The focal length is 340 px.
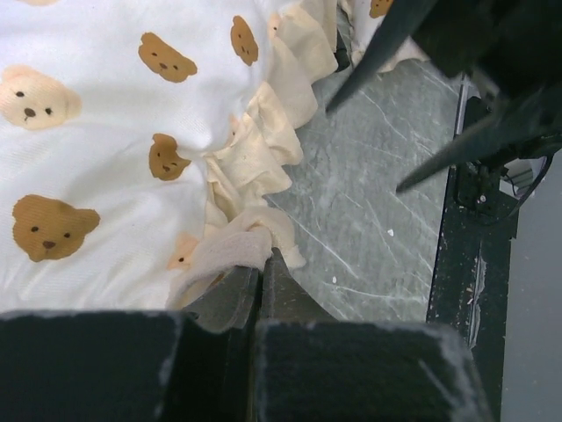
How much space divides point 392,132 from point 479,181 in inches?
6.01

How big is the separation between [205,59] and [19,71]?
0.116 m

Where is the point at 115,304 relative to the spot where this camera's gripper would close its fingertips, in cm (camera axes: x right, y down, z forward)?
(-8.0, 3.0, 3.0)

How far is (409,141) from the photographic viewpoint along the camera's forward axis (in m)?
0.513

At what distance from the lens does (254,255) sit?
0.125 metres

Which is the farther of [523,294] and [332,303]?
[523,294]

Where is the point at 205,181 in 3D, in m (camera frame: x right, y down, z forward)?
(-0.052, -0.022, 0.238)

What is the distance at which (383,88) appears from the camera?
0.530 metres

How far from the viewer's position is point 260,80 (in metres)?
0.304

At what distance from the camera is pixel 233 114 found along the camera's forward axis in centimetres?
27.8

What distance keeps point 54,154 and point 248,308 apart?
155mm

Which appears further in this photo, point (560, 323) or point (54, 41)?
point (560, 323)

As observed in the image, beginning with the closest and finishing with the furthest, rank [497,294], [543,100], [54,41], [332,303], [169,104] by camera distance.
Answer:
[543,100], [54,41], [169,104], [332,303], [497,294]

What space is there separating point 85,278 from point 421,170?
19.1 cm

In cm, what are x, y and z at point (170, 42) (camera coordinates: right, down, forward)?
(-7.5, -11.7, 23.3)

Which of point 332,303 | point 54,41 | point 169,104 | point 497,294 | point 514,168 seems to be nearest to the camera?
point 54,41

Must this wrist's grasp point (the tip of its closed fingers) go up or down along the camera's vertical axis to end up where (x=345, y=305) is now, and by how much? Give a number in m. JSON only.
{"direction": "down", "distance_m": 0.094}

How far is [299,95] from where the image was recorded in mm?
358

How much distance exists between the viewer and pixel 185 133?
0.231 m

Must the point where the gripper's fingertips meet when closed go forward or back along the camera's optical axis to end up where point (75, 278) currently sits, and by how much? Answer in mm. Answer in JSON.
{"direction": "forward", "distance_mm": 23}

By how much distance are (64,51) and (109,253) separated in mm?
116

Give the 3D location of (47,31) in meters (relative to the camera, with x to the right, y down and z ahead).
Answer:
(-0.128, -0.100, 0.188)

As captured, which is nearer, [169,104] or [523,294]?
[169,104]

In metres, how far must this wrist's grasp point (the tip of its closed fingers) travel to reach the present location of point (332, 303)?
0.286

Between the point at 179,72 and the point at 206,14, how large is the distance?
0.058 m

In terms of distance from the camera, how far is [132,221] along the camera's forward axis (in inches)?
7.40

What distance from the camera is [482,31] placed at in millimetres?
185
